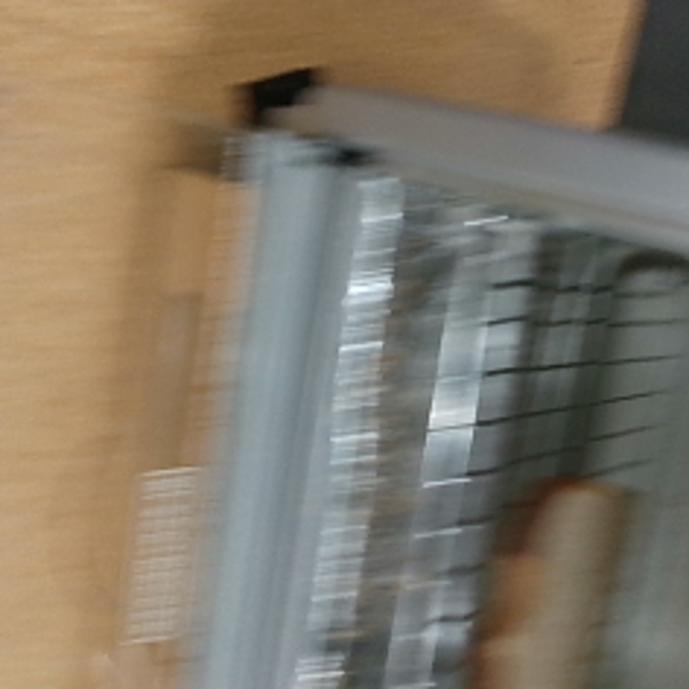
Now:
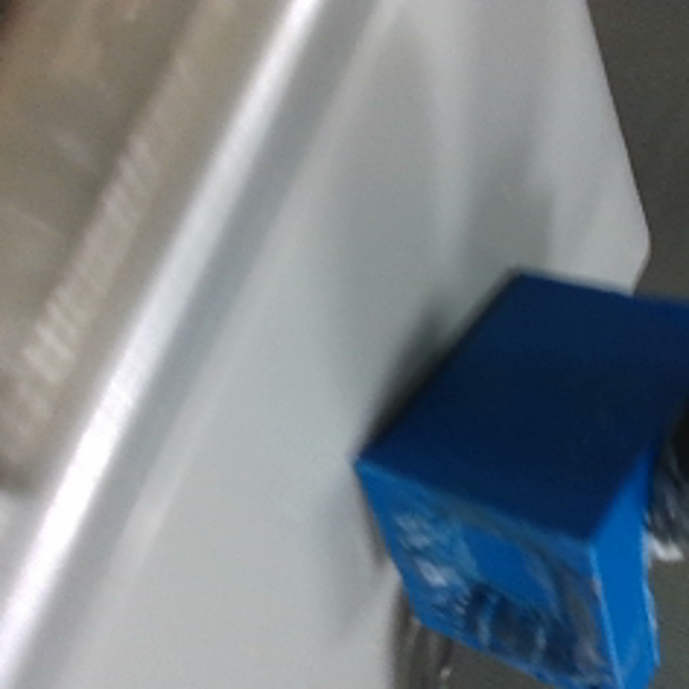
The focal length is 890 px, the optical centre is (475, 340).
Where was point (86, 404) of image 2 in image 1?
out of view
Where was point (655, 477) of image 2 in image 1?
out of view
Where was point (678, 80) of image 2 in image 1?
out of view
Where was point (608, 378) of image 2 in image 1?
out of view
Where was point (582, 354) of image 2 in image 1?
out of view
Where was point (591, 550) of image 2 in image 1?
out of view
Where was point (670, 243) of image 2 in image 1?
out of view
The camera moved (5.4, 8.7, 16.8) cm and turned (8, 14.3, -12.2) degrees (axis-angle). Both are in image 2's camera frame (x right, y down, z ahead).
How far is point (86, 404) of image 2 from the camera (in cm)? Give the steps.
Same point in image 1: out of view, so can't triangulate
Estimated depth ≈ 8.7 cm
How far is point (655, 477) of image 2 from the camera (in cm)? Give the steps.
Same point in image 1: out of view, so can't triangulate
Estimated depth ≈ 12.2 cm
